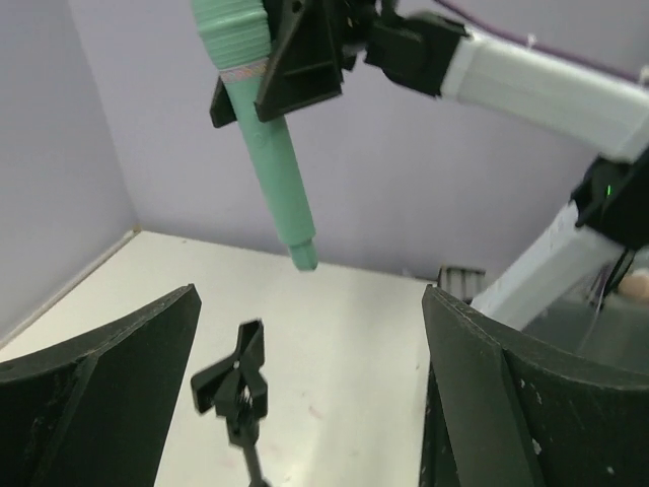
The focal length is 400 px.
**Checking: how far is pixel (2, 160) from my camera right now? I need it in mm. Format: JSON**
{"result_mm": 645}

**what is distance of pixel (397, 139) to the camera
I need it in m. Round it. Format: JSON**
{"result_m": 0.72}

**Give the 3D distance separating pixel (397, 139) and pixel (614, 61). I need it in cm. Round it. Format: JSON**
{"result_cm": 34}

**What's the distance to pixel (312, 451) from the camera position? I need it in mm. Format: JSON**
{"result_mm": 533}

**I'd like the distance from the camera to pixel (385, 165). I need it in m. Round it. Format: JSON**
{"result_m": 0.75}

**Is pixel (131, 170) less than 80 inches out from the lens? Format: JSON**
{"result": true}

